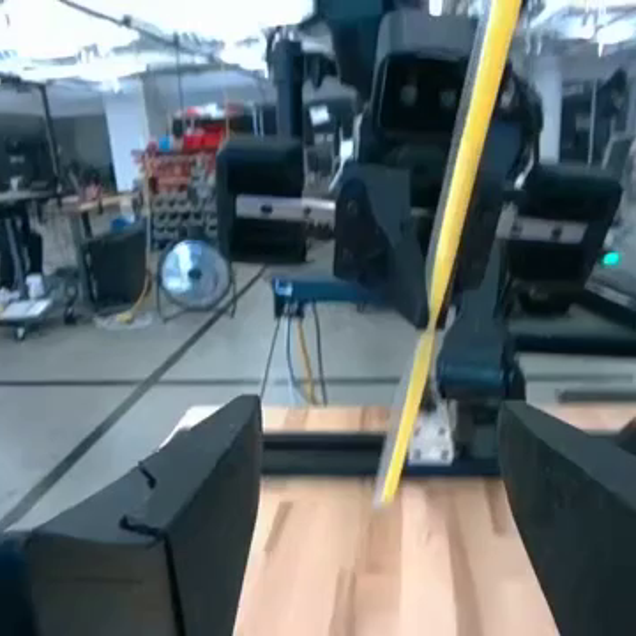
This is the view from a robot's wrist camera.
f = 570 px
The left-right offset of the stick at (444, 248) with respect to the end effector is 2.9 centimetres right.
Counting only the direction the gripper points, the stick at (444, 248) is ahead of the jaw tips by 10.7 centimetres.
